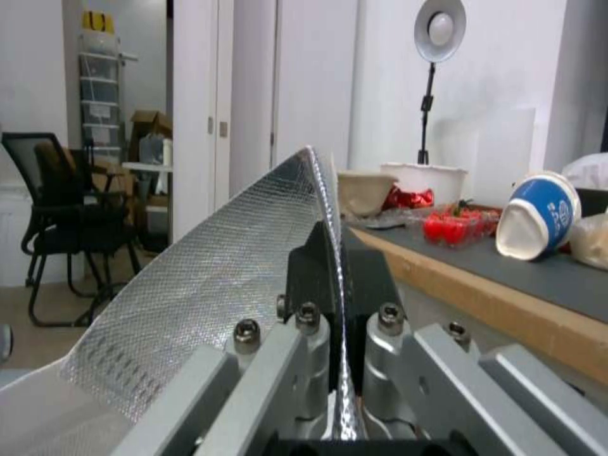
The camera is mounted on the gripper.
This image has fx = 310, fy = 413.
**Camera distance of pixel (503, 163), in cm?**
Maybe 86 cm.

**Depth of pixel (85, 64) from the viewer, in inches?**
The depth is 114 in.

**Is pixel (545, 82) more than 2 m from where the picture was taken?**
No

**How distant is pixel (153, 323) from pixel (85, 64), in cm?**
approx 360 cm

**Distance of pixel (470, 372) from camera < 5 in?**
Yes

